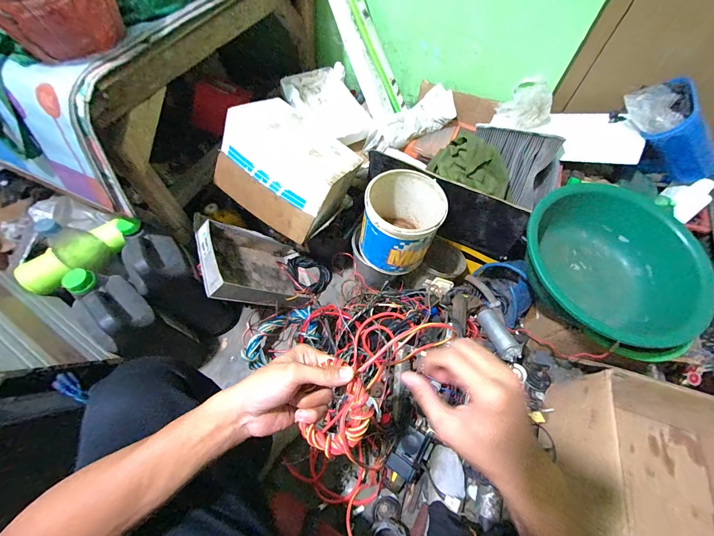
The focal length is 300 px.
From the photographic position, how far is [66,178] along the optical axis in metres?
0.596

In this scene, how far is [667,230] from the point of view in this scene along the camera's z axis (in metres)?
0.656

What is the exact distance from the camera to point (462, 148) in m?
0.748

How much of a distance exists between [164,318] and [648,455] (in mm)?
1174

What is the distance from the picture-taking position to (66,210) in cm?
80.2

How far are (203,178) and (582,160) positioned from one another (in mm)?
981

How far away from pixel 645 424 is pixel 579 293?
14.95 inches

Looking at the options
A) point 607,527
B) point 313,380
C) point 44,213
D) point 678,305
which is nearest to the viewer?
point 313,380

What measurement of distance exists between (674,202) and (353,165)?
764 millimetres

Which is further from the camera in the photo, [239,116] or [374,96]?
[374,96]

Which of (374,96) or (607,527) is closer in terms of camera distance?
(607,527)

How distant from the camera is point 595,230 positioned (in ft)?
2.485

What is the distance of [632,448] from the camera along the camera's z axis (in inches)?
28.31

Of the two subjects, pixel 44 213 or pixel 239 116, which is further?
pixel 44 213

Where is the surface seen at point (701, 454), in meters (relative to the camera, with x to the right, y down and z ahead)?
(0.803, 0.433, 0.700)

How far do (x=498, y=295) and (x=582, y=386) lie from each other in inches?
12.03

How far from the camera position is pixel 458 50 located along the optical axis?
813mm

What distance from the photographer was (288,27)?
32.37 inches

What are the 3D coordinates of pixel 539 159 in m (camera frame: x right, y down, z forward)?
(0.443, -0.262, 0.727)

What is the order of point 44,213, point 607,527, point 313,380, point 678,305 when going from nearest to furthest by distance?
point 313,380 → point 607,527 → point 678,305 → point 44,213

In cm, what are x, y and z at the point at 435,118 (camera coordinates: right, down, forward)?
(24.2, -45.9, 92.2)

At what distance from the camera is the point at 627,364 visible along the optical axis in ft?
2.628

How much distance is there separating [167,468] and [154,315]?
457mm
